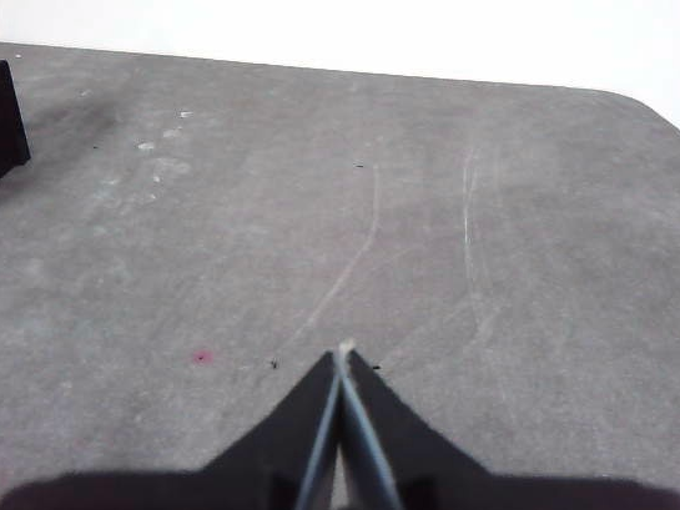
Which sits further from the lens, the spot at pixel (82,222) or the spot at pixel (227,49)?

The spot at pixel (227,49).

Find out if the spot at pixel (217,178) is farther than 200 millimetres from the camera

Yes.

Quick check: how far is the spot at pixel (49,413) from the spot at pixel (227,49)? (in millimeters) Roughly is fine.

Approximately 555 millimetres.

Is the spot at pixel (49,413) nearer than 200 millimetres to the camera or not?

No.

